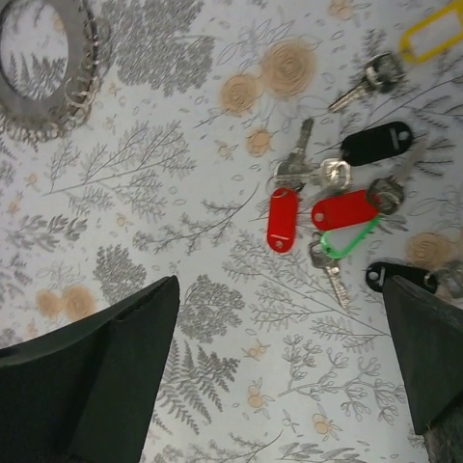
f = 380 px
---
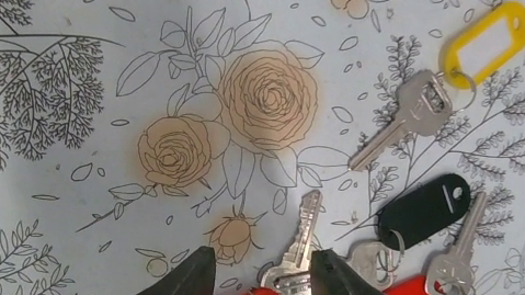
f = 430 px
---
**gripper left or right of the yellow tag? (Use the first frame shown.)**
left

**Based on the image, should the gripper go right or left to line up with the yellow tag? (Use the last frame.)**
right

